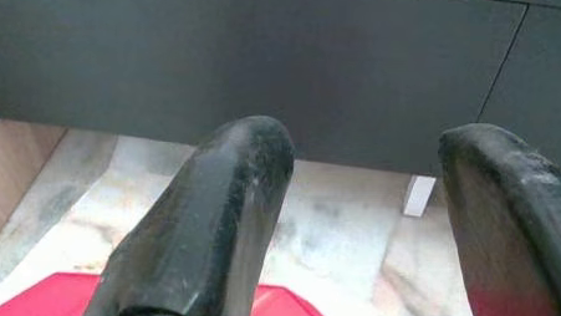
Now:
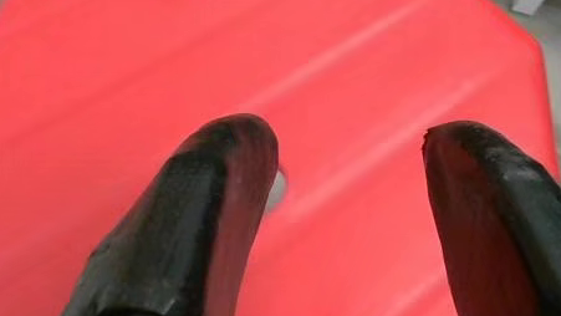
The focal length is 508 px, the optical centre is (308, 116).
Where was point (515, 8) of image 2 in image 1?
[405, 212]
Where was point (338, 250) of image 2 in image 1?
out of view
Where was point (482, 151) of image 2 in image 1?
on the gripper
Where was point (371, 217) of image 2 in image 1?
out of view
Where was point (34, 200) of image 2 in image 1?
out of view
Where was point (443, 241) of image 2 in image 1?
on the gripper
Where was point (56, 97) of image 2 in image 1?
out of view
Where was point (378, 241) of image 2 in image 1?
out of view
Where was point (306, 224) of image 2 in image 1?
out of view
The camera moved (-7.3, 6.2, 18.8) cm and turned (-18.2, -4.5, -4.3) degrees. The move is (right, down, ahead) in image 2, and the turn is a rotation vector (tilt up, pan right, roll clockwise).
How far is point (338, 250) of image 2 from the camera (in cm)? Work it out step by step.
Same point in image 1: out of view, so can't triangulate
Depth by eye ≈ 18.6 cm
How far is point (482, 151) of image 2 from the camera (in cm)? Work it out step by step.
Same point in image 1: it moves with the camera, so can't triangulate
Depth by eye ≈ 7.7 cm
